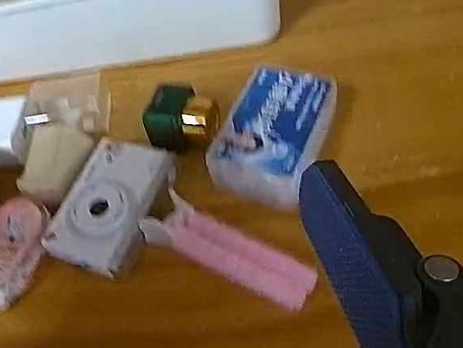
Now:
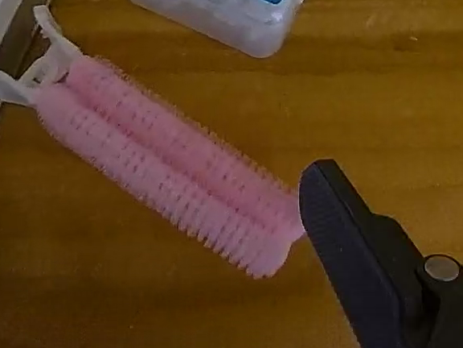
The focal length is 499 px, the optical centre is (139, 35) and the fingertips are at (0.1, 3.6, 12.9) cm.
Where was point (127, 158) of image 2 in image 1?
[219, 256]
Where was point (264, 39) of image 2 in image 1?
[287, 198]
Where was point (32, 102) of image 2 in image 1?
[170, 235]
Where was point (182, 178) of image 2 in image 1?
[248, 262]
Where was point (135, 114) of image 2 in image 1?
[223, 236]
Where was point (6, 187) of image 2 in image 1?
[147, 286]
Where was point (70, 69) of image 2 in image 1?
[189, 218]
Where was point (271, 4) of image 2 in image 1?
[288, 178]
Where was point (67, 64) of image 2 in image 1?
[187, 215]
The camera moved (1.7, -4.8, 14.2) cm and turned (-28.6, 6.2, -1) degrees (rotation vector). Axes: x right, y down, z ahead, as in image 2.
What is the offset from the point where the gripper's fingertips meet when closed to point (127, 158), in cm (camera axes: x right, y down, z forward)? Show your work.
In image 1: (219, 256)
Lens distortion: too large to triangulate
Depth by eye ≈ 13.2 cm
Right of the camera = (x - centre x) × depth / focal length = (127 - 139) × 13.2 / 499 = -0.3 cm
Down from the camera = (y - centre y) × depth / focal length = (158 - 35) × 13.2 / 499 = 3.3 cm
From the fingertips = (right, down, depth) - fingertips = (-0.3, 3.3, 13.2) - (0.1, 3.6, 12.9) = (-0.4, -0.3, 0.3) cm
Between the fingers? yes
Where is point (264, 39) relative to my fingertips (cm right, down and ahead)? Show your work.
In image 1: (287, 198)
Lens distortion: too large to triangulate
Depth by eye ≈ 14.4 cm
Right of the camera = (x - centre x) × depth / focal length = (264 - 139) × 14.4 / 499 = 3.6 cm
Down from the camera = (y - centre y) × depth / focal length = (39 - 35) × 14.4 / 499 = 0.1 cm
From the fingertips = (right, down, depth) - fingertips = (3.6, 0.1, 14.4) - (0.1, 3.6, 12.9) = (3.5, -3.5, 1.5) cm
Between the fingers? no
